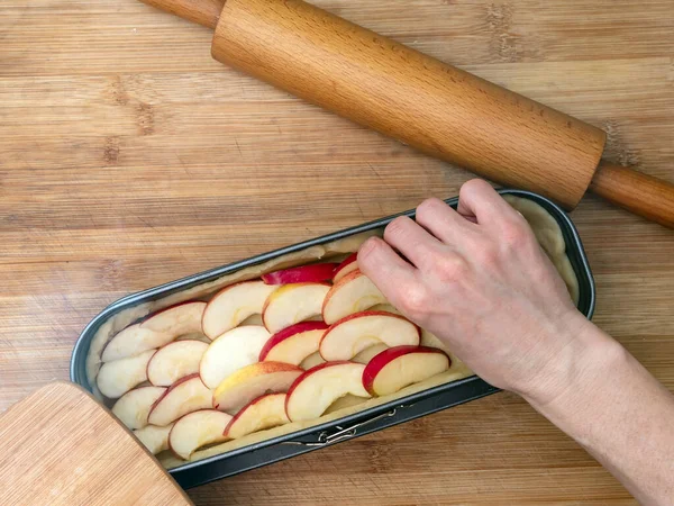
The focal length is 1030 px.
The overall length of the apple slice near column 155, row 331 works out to 2.5 inches.
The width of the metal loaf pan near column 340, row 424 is 4.4 inches.
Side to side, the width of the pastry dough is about 3.7 inches.
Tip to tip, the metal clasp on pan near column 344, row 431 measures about 3.0 inches.
